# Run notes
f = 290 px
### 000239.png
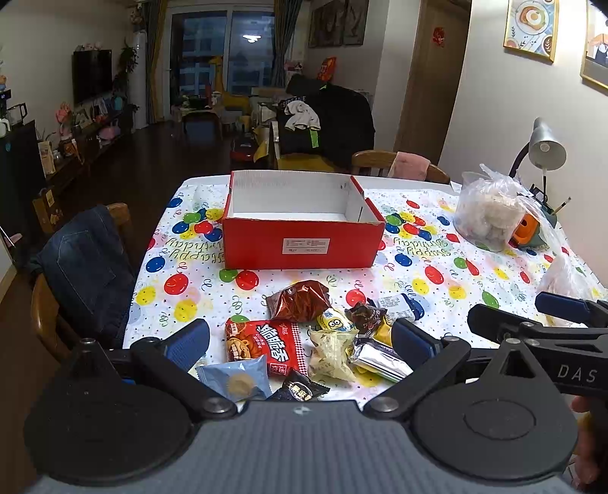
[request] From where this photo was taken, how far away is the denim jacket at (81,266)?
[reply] 48.5 cm
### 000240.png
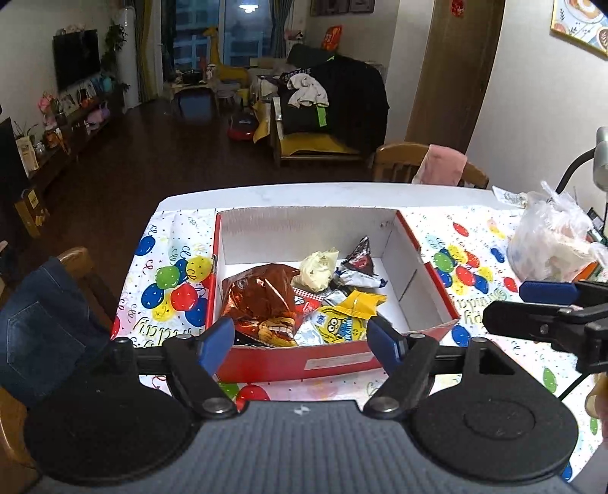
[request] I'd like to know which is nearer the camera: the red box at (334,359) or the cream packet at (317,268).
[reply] the red box
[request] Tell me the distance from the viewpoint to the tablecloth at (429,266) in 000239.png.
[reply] 57.5 cm
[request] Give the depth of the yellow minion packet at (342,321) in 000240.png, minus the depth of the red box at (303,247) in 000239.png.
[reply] -12.3 cm
